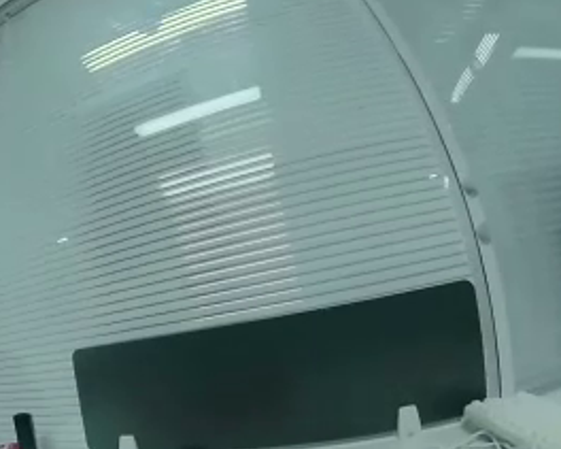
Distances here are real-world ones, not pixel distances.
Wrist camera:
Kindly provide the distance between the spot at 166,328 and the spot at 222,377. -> Going straight from the spot at 166,328 to the spot at 222,377 covers 5.9in.
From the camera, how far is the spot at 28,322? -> The camera is separated from the spot at 28,322 by 22.6in.
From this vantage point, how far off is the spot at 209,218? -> In camera coordinates, the spot at 209,218 has a depth of 25.4in.
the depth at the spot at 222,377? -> The estimated depth of the spot at 222,377 from the camera is 20.9in.
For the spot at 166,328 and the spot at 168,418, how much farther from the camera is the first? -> Along the optical axis, the spot at 166,328 is offset behind the spot at 168,418 by 3.0in.
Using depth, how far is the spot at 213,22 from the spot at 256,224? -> The straight-line distance between the spot at 213,22 and the spot at 256,224 is 21.2in.
